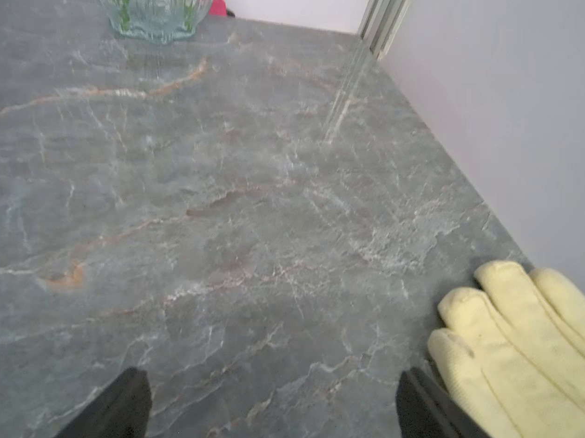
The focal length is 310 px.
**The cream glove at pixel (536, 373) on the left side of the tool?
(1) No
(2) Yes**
(1) No

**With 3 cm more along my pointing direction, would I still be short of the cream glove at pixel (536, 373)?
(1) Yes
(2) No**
(1) Yes

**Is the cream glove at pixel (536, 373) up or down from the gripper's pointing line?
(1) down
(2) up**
(1) down

